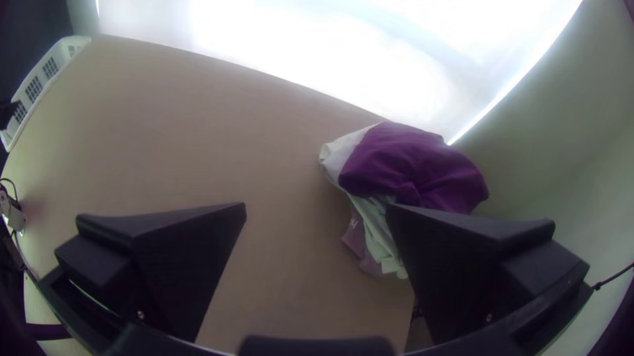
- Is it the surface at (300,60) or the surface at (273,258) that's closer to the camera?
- The surface at (273,258) is closer.
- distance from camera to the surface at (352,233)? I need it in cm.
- Estimated at 38.4 cm.
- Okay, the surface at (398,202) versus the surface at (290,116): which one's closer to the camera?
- That would be the surface at (398,202).
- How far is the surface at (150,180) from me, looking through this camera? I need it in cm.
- It's 33.6 cm away.
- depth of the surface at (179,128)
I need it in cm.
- Roughly 40.7 cm.
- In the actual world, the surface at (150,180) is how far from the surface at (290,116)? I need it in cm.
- Estimated: 32.9 cm.
